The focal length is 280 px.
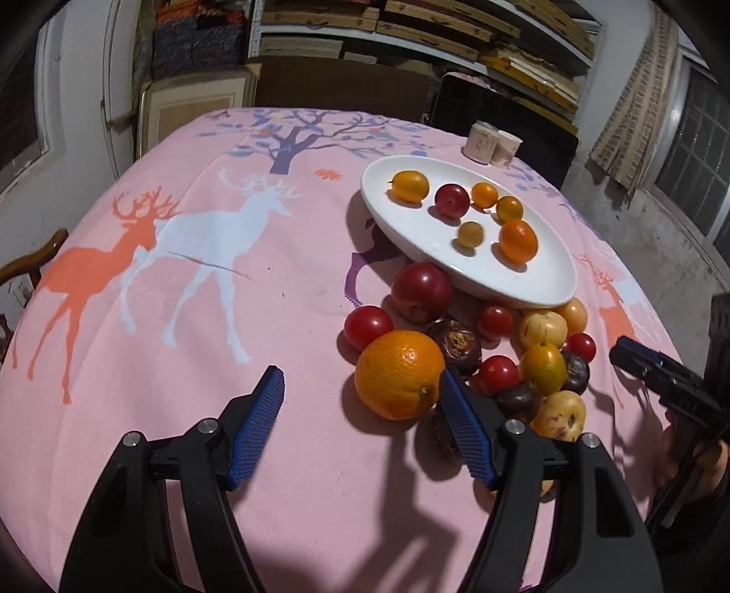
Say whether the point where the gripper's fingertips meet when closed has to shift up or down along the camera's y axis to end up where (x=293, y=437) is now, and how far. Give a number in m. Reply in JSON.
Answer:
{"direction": "down", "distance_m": 0.034}

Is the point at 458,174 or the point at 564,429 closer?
the point at 564,429

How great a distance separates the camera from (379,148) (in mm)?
434

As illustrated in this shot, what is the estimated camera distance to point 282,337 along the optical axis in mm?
165

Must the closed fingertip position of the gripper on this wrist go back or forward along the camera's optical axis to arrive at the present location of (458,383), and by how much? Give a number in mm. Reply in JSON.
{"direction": "back", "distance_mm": 32}

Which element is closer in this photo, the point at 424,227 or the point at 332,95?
the point at 424,227

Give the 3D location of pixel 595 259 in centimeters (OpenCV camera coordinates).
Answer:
(40.5, -7.2, 35.7)

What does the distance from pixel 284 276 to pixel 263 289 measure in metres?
0.020

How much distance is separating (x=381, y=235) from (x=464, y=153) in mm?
445

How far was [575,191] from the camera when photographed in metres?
1.327

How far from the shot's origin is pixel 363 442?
13.4 cm

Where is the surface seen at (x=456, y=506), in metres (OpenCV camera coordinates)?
(0.051, 0.110, 0.114)

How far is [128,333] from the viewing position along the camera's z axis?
0.136 metres

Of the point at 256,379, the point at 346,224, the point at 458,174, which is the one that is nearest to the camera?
the point at 256,379

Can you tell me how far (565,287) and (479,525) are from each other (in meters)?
0.228

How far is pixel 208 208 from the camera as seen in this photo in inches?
8.90

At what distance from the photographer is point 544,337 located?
6.79 inches

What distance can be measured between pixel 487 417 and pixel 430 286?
10.7 centimetres

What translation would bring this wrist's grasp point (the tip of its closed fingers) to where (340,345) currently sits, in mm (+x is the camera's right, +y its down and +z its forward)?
(-13, -7, 40)

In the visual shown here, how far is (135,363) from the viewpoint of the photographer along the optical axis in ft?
0.412

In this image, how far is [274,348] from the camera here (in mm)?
159

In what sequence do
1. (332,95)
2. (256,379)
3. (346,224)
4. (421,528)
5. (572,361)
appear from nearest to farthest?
1. (421,528)
2. (256,379)
3. (572,361)
4. (346,224)
5. (332,95)

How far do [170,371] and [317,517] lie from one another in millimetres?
111

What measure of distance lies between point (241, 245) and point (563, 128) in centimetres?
186.6

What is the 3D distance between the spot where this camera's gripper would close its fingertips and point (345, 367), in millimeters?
33

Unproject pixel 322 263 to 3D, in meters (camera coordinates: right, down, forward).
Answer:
(-0.030, -0.029, 0.214)

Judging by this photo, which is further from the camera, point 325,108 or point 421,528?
point 325,108
